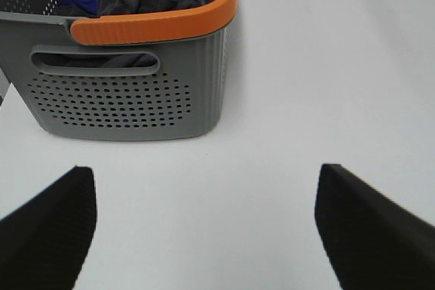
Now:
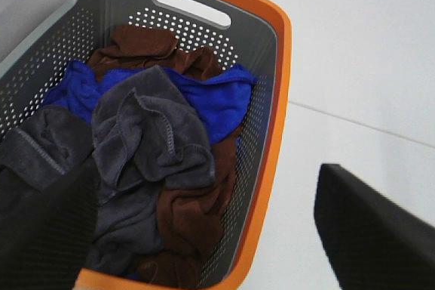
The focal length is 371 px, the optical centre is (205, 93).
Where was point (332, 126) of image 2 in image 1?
out of view
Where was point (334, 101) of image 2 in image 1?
out of view
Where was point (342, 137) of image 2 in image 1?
out of view
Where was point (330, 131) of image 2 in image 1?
out of view
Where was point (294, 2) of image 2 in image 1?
out of view
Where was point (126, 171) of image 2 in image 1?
hidden
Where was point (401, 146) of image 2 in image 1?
out of view
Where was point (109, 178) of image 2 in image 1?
hidden
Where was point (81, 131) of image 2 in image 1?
hidden
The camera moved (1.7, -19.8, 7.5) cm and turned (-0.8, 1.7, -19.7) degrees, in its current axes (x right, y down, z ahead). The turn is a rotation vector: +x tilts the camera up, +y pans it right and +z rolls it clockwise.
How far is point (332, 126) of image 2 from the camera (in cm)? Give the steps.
Match in image 1: out of view, so can't triangulate
Depth ≈ 63.5 cm
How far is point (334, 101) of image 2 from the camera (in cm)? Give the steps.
Match in image 1: out of view, so can't triangulate
Depth ≈ 67.8 cm
